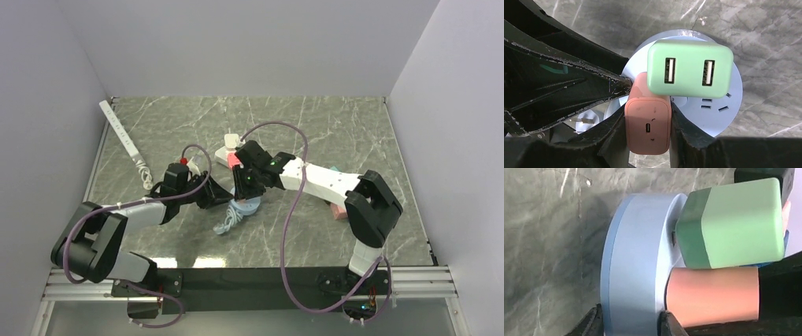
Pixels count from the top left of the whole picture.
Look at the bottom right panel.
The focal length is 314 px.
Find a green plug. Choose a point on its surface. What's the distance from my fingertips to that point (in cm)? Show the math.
Where the fingertips would meet: pixel (634, 316), depth ≈ 14.9 cm
Green plug: pixel (732, 223), depth ≈ 13.3 cm
Ahead = object depth - fingertip depth = 13.3 - 14.9 = -1.6 cm
Right of the fingertips ≈ 4.2 cm
Down from the fingertips ≈ -4.2 cm
Distance = √(ahead² + right² + down²) = √((-1.6)² + 4.2² + (-4.2)²) = 6.2 cm
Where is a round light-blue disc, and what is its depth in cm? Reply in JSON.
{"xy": [632, 274], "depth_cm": 14.2}
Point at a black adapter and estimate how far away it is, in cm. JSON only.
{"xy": [768, 169], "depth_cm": 37.1}
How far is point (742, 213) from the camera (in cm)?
13.3
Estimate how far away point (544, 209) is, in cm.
16.2
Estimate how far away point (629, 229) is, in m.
0.15
